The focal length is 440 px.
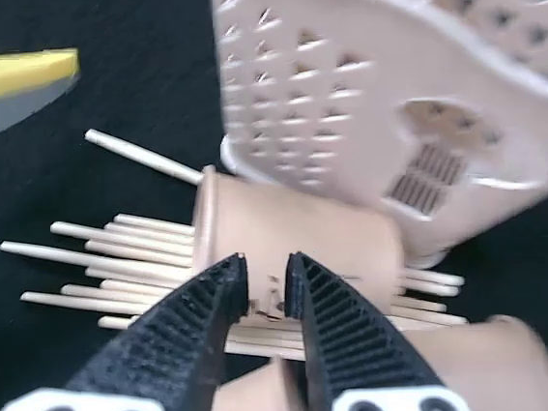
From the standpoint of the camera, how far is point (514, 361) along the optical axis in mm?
164

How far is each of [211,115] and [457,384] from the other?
19.5 cm

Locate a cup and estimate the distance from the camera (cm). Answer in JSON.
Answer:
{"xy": [298, 240], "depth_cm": 18.3}

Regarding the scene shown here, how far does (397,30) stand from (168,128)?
172 mm

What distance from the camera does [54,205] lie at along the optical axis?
0.25 meters

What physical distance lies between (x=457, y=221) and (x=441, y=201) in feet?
0.04

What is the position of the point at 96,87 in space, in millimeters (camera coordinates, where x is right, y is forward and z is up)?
(-110, 272, 73)

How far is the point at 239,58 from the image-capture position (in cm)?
17.7

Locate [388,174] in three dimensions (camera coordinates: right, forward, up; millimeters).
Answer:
(51, 195, 14)

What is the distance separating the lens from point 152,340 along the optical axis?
9.3cm

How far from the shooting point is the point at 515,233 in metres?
0.25

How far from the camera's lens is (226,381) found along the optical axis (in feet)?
0.72

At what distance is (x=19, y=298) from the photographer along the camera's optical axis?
23.0cm

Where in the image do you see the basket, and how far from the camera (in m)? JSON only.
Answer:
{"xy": [360, 119], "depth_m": 0.171}

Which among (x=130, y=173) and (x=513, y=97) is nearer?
(x=513, y=97)

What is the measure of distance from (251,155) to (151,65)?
98mm

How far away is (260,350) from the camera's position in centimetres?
22.5

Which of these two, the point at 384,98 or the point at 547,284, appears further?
the point at 547,284

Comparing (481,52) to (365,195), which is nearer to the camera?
(481,52)
